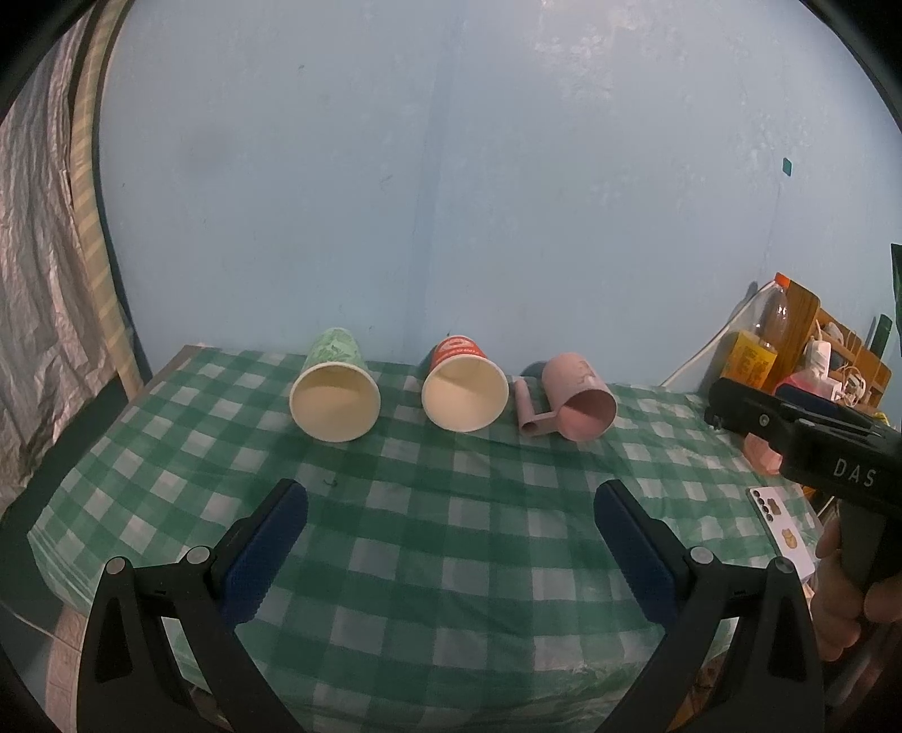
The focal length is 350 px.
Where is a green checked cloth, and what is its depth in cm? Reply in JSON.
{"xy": [449, 586], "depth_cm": 22.2}
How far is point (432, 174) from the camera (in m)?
0.343
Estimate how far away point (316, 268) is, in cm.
39.5
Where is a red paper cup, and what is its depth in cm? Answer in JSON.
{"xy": [465, 388], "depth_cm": 39.3}
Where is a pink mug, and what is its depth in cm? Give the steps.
Position in the image: (584, 405)
Endpoints: (520, 430), (603, 381)
Size in pixels = √((603 − 520)² + (430 − 381)²) = 96 px
Actual size ≈ 10.7 cm
Distance from the camera = focal length × actual size ÷ size in pixels = 350 × 10.7 ÷ 96 = 39.0 cm
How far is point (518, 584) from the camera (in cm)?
22.8
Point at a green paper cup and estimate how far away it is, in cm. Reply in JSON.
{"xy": [333, 400], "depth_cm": 34.2}
